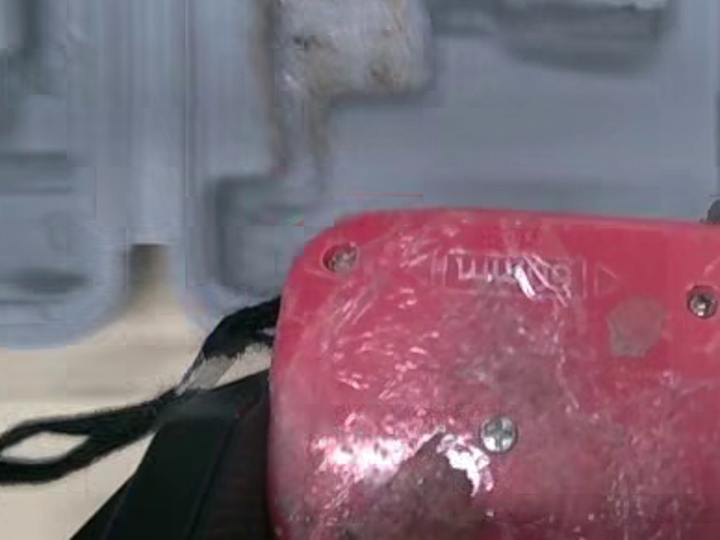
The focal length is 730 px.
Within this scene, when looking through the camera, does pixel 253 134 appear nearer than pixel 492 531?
No

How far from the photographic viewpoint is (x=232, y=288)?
15.0 centimetres

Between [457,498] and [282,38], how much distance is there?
0.103 m

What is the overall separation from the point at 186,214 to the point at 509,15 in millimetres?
76

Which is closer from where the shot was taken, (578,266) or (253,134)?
(578,266)

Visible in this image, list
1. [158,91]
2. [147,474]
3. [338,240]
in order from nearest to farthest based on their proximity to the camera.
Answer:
[147,474], [338,240], [158,91]

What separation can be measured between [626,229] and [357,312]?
3.5 cm

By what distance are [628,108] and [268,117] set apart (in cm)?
7.3

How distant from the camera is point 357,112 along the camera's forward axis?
0.151 meters

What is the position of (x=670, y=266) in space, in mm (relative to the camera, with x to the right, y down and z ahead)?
(38, -1, 86)

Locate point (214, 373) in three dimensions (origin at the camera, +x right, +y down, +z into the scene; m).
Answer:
(-0.019, 0.014, 0.100)

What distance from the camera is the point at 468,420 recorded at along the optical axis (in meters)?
0.081

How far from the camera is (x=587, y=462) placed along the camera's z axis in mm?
79

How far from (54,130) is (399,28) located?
0.071 metres

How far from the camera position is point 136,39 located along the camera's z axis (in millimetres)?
146

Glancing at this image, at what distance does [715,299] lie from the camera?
0.279ft

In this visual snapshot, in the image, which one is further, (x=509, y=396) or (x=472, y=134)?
(x=472, y=134)

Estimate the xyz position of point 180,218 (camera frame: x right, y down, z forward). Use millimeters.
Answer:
(-35, -10, 149)

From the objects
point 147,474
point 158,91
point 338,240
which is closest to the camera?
point 147,474

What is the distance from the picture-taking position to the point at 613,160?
0.149m

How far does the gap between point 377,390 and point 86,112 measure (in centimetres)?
9.6

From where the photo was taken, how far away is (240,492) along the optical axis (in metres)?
0.077

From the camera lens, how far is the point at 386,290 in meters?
0.088
